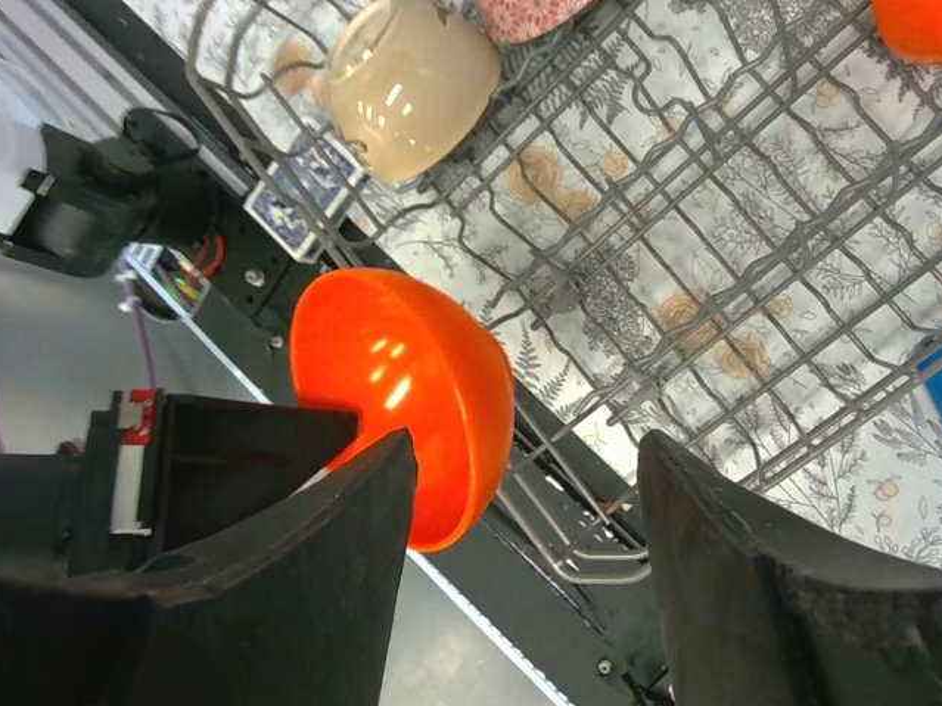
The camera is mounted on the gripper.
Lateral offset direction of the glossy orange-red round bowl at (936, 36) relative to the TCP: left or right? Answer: right
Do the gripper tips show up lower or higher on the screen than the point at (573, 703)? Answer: higher
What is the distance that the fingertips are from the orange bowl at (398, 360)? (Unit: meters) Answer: 0.135 metres
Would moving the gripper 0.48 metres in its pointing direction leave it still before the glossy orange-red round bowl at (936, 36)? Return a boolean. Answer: false
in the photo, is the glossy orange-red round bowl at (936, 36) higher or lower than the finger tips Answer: higher
